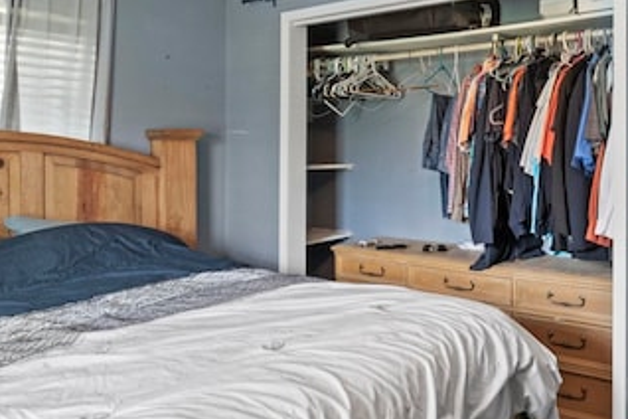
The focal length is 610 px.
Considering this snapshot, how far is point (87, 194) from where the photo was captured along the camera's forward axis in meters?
3.20

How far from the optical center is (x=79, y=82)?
127 inches

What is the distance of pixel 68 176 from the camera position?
315 centimetres

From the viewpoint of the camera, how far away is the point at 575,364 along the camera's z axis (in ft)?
8.51

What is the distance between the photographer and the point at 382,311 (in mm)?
1771

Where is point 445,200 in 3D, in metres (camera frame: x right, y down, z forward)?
(0.75, -0.05, 3.40)

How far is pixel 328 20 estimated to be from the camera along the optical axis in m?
3.27

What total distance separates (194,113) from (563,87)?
2114mm

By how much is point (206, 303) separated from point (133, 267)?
2.17 ft

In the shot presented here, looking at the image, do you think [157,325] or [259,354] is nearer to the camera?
[259,354]

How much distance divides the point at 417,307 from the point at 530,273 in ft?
3.91

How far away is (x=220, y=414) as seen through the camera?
1.18 m

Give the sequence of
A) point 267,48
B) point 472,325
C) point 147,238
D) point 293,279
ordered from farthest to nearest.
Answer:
point 267,48
point 147,238
point 293,279
point 472,325

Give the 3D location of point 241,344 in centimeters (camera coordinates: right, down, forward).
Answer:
(-16, 32, 156)

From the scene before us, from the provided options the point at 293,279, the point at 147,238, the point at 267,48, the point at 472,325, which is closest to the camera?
the point at 472,325

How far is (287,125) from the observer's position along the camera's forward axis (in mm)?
3510

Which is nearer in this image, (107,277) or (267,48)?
(107,277)

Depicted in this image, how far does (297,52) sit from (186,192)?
3.18 ft

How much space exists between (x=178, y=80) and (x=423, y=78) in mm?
1411

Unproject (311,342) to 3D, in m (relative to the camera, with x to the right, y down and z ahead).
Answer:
(0.00, 0.32, 1.53)

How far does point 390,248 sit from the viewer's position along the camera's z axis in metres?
3.55

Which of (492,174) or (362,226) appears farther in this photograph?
(362,226)

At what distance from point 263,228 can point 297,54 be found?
102cm
